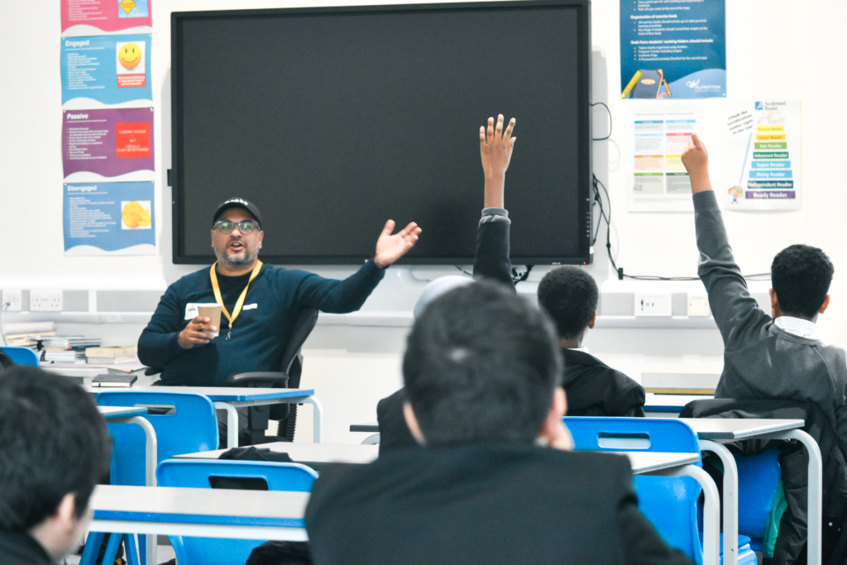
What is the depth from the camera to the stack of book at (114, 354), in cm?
956.2
